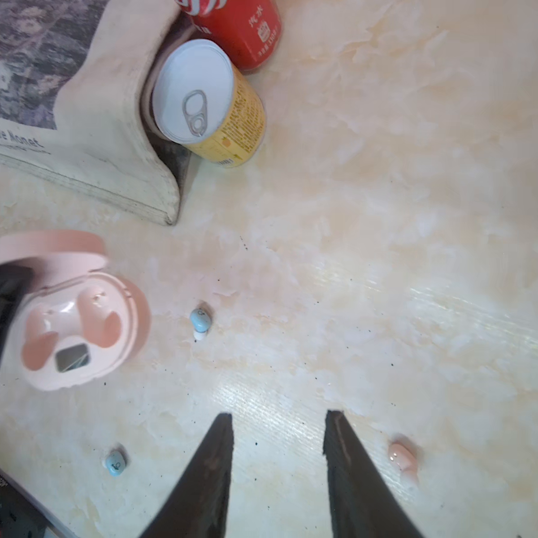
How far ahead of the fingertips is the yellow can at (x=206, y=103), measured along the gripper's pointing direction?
approximately 0.191 meters
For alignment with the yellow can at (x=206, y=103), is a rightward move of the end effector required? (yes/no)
no
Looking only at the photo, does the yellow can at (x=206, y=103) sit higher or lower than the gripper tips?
higher
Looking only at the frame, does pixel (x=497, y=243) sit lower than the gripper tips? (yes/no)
no
